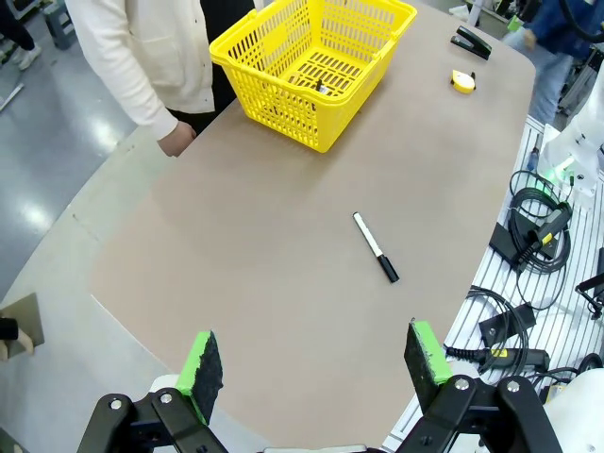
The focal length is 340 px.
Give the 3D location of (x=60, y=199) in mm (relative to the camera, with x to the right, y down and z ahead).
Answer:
(-1395, -175, 1644)

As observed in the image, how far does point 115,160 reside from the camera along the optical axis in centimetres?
170.9

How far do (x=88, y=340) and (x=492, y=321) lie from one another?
1.587m

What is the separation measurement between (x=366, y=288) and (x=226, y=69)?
43.4cm

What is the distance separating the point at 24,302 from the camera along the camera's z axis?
138.2 cm

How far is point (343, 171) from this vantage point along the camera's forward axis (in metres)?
0.628

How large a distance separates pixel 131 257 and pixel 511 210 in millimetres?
853

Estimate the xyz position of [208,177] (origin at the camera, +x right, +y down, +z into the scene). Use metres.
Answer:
(-0.174, -0.098, 0.623)

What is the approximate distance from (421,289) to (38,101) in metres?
2.921

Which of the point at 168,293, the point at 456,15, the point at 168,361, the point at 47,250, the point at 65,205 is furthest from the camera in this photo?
the point at 456,15

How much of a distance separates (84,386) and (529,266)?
1.760 m

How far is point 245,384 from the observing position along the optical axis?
48.8cm

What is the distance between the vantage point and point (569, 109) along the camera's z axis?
1.826 meters

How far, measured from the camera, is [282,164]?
634 millimetres

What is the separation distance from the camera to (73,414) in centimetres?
117.6

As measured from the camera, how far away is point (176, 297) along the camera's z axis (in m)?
0.540

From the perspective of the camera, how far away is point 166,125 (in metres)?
0.650

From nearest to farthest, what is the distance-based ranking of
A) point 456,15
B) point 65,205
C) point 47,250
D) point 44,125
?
point 47,250 → point 65,205 → point 44,125 → point 456,15

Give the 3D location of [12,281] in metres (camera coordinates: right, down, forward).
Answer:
(-1.654, 0.300, 1.446)

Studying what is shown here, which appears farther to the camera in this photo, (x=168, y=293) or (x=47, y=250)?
(x=47, y=250)

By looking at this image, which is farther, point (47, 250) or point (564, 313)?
point (47, 250)

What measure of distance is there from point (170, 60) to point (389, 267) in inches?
23.74

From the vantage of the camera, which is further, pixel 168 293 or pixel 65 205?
pixel 65 205
